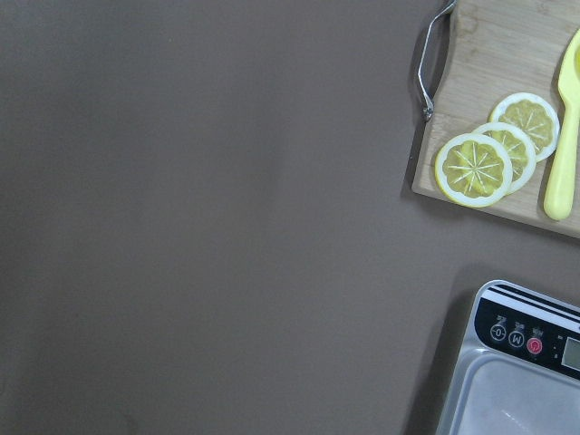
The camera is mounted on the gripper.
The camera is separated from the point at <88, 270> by thirteen inches.
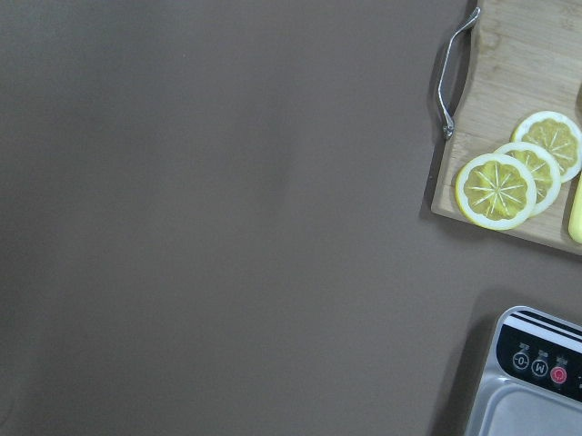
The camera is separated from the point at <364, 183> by thirteen inches.
